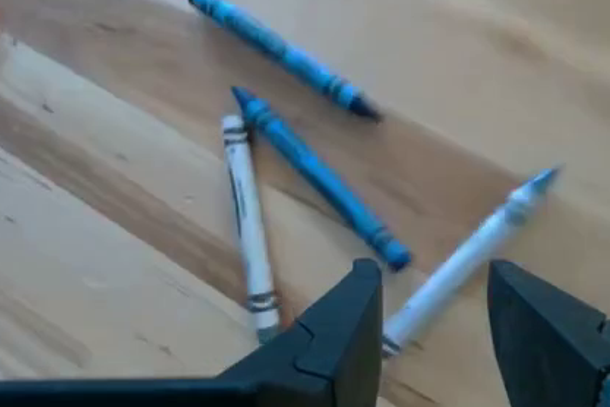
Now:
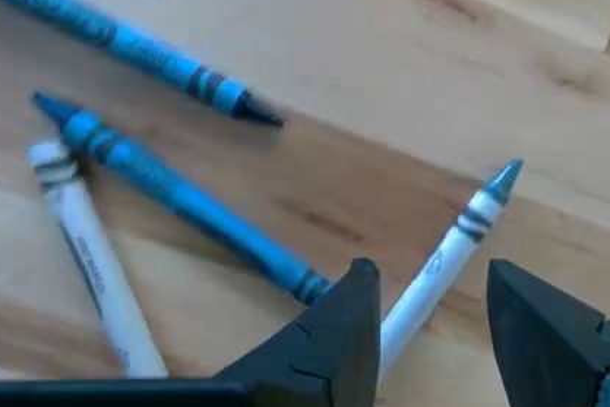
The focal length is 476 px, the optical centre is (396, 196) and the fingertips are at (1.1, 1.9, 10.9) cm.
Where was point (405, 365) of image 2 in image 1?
[445, 318]
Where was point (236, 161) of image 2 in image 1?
[346, 144]
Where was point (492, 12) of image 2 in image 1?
[555, 53]
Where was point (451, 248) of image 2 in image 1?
[491, 229]
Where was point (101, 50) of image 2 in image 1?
[277, 62]
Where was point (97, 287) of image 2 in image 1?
[242, 215]
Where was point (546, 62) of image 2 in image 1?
[590, 93]
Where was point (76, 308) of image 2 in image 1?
[227, 230]
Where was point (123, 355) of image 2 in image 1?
[248, 270]
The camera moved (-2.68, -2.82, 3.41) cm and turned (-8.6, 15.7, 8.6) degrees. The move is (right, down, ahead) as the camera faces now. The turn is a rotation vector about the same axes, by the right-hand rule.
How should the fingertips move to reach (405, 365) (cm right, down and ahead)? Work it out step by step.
In image 1: (445, 318)
Lens distortion: small
Corrected for the turn = (445, 318) rotated by (8.6, -15.7, -8.6) degrees = (326, 246)
Disparity in y = 246 - 365 = -119 px
Pixels from centre = 246 - 196 = 50 px
Depth = (focal length × move down - pixels from centre × move ahead) / disparity = (476 × (-2.82) - 50 × 3.41) / (-119) = (-1342.32 - 170.5) / (-119) = -1512.82 / (-119) = 12.7 cm
Right of the camera = (x - centre x) × depth / focal length = (405 - 396) × 12.7 / 476 = 0.2 cm
Down from the camera = (y - centre y) × depth / focal length = (365 - 196) × 12.7 / 476 = 4.5 cm
Offset = (right, down, depth) - fingertips = (0.2, 4.5, 12.7) - (1.1, 1.9, 10.9) = (-0.9, 2.6, 1.8) cm
Would closing now pinch that exact spot? no
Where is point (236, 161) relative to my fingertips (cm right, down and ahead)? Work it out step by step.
In image 1: (346, 144)
Lens distortion: small
Corrected for the turn = (346, 144) rotated by (8.6, -15.7, -8.6) degrees = (189, 83)
Disparity in y = 83 - 161 = -78 px
Pixels from centre = 83 - 196 = -113 px
Depth = (focal length × move down - pixels from centre × move ahead) / disparity = (476 × (-2.82) - (-113) × 3.41) / (-78) = (-1342.32 - (-385.33)) / (-78) = -956.99 / (-78) = 12.3 cm
Right of the camera = (x - centre x) × depth / focal length = (236 - 396) × 12.3 / 476 = -4.1 cm
Down from the camera = (y - centre y) × depth / focal length = (161 - 196) × 12.3 / 476 = -0.9 cm
Offset = (right, down, depth) - fingertips = (-4.1, -0.9, 12.3) - (1.1, 1.9, 10.9) = (-5.2, -2.8, 1.4) cm
Would closing now pinch that exact spot? no
